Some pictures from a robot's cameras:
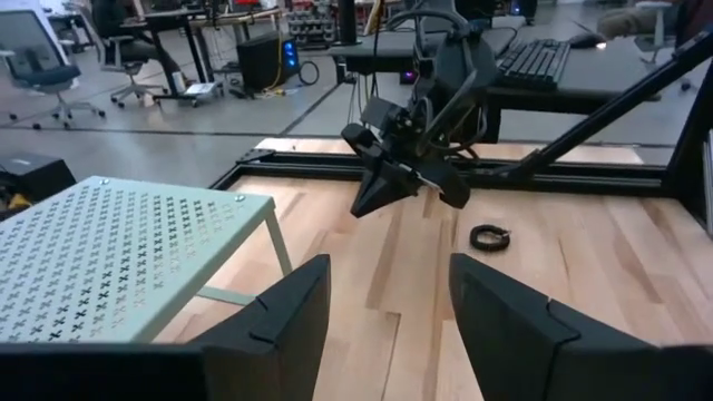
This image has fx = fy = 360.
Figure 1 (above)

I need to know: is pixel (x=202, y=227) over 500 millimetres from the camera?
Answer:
no
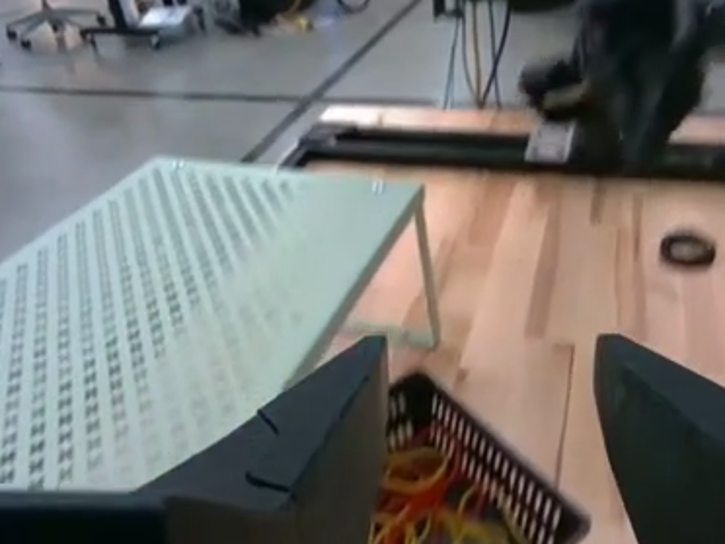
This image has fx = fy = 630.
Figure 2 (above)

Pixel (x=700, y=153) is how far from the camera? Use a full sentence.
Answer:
Seen from the camera, pixel (x=700, y=153) lies at a depth of 673 millimetres.
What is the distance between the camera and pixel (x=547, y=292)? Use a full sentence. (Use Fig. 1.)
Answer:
Pixel (x=547, y=292) is at a depth of 399 millimetres.
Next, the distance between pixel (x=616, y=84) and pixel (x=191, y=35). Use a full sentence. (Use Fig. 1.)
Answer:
The 3D distance between pixel (x=616, y=84) and pixel (x=191, y=35) comes to 4812 millimetres.
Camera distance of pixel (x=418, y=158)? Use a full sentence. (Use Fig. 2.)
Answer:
Pixel (x=418, y=158) sits 784 millimetres from the camera.
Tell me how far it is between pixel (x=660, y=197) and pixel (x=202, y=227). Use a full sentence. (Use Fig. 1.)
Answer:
The distance from pixel (x=660, y=197) to pixel (x=202, y=227) is 627 millimetres.
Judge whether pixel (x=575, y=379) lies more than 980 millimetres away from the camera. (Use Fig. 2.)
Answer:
no
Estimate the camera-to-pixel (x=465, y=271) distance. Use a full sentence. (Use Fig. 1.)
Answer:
Pixel (x=465, y=271) has a depth from the camera of 94 millimetres.
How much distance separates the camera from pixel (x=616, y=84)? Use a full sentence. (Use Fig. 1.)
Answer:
Relative to the camera, pixel (x=616, y=84) sits at a depth of 807 millimetres.
